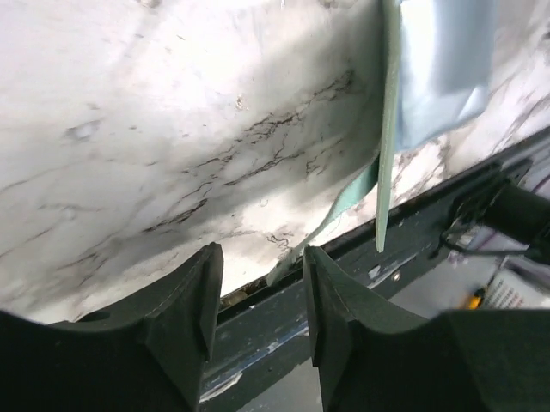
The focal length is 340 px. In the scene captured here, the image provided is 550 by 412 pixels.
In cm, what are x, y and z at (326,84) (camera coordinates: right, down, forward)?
(2.3, -6.1, 16.2)

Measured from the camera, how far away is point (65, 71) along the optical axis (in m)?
0.096

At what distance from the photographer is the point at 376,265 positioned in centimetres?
32.3

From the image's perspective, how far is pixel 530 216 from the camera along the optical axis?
0.376 m

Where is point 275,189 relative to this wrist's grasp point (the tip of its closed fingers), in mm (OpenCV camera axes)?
(5, -30, 29)

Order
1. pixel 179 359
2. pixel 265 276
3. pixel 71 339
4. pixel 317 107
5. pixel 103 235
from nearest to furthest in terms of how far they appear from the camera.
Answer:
pixel 71 339 → pixel 179 359 → pixel 103 235 → pixel 317 107 → pixel 265 276

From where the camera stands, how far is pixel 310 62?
5.86 inches

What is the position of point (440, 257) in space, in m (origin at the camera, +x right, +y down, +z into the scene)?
(0.210, 0.061, 0.433)

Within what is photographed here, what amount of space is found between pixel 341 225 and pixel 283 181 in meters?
0.080

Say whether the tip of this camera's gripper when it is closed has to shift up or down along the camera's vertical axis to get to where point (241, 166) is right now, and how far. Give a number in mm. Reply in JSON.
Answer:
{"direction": "up", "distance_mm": 39}

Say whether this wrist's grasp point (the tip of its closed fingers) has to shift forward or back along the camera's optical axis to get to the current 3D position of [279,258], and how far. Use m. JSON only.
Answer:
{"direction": "forward", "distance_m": 0.065}

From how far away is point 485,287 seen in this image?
2.675 feet

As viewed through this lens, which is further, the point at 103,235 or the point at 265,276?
the point at 265,276

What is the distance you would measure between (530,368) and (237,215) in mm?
147

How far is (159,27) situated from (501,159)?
42.2 cm

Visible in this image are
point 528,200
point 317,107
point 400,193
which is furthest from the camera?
point 528,200

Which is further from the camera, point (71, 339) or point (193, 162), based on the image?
point (193, 162)

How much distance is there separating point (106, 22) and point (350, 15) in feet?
0.336

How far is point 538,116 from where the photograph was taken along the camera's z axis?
0.399 metres

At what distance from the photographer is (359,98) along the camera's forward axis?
18.2 cm

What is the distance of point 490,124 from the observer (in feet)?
1.045

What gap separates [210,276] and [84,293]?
2.25 inches

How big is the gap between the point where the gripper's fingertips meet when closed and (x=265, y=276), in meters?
0.071

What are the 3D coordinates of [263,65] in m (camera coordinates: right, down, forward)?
(-0.006, -0.058, 0.135)

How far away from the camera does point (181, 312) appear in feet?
0.295

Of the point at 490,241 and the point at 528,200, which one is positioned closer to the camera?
the point at 528,200

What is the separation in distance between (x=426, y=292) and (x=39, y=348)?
0.520 m
